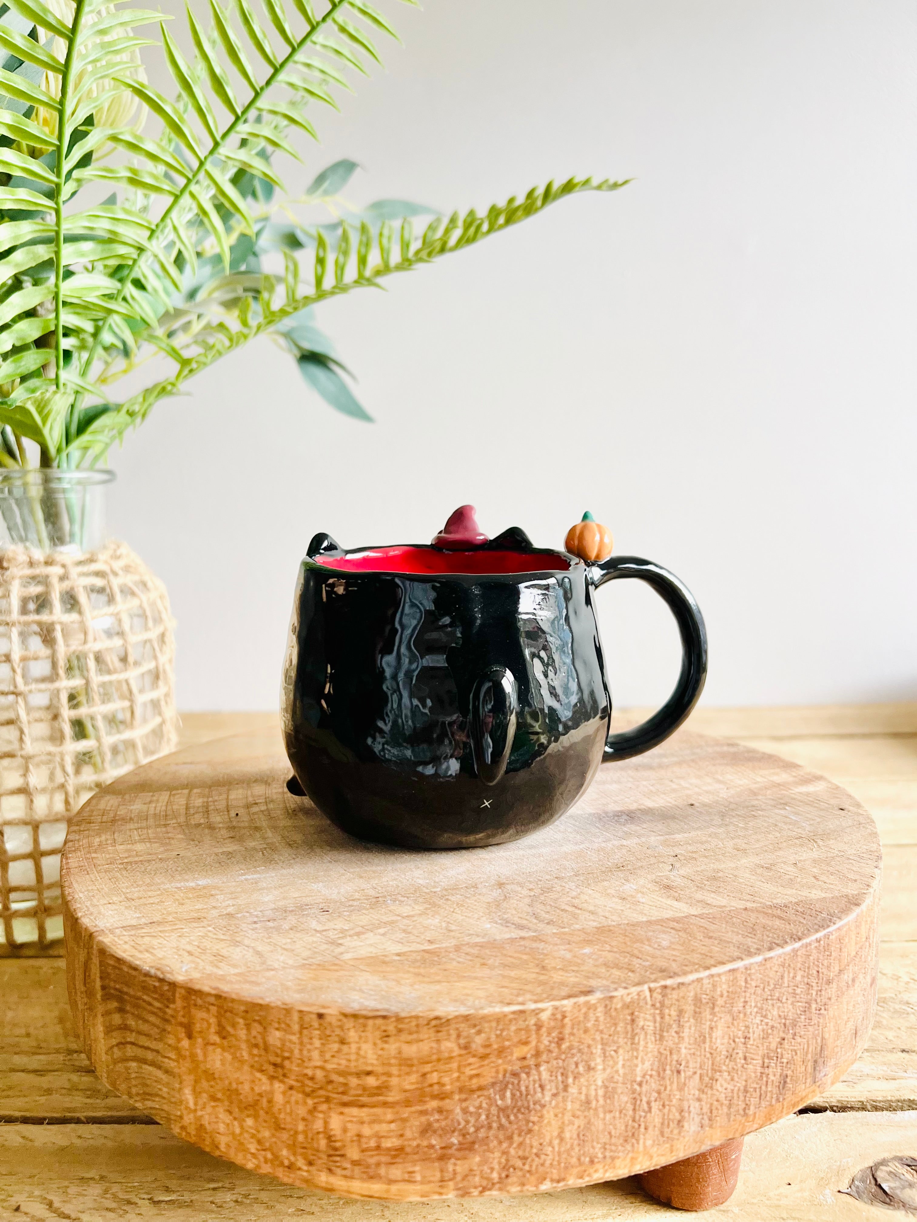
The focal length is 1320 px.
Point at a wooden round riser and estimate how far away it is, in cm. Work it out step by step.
Pixel: (473, 969)
Endpoints: (70, 981), (871, 963)
Apparent span = √((871 − 70)² + (981 − 963)²) = 801 px
Physical span ≈ 20.3 cm
Depth = focal length × physical span / apparent span = 1320 × 20.3 / 801 = 33.5 cm
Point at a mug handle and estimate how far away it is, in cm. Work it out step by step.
Pixel: (689, 654)
Endpoints: (657, 566), (662, 739)
Apparent span = √((662 − 657)² + (739 − 566)²) = 173 px
Physical span ≈ 5.7 cm
Depth = focal length × physical span / apparent span = 1320 × 5.7 / 173 = 43.5 cm
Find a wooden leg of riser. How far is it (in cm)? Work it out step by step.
Pixel: (697, 1178)
Endpoints: (649, 1194), (741, 1162)
Apparent span = √((741 − 649)² + (1194 − 1162)²) = 97 px
Physical span ≈ 2.8 cm
Depth = focal length × physical span / apparent span = 1320 × 2.8 / 97 = 38.1 cm
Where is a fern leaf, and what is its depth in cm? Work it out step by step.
Pixel: (189, 86)
Endpoints: (163, 31), (216, 139)
Apparent span = √((216 − 163)² + (139 − 31)²) = 120 px
Physical span ≈ 4.1 cm
Depth = focal length × physical span / apparent span = 1320 × 4.1 / 120 = 45.1 cm
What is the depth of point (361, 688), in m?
0.379
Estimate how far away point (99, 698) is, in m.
0.513
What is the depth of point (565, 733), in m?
0.387
